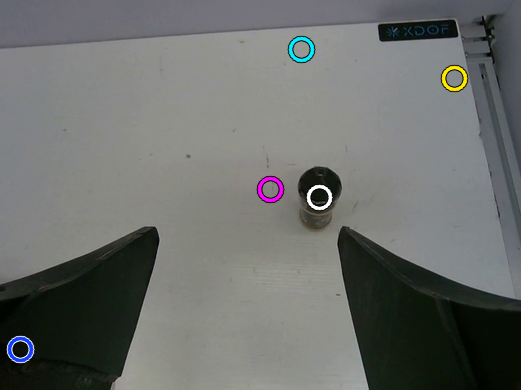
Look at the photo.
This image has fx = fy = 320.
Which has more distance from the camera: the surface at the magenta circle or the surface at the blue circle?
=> the surface at the magenta circle
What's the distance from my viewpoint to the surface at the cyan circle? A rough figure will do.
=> 48 centimetres
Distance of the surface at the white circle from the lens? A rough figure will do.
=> 30 centimetres
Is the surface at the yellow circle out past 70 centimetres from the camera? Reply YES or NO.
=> NO
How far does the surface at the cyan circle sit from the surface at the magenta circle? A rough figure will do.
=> 23 centimetres
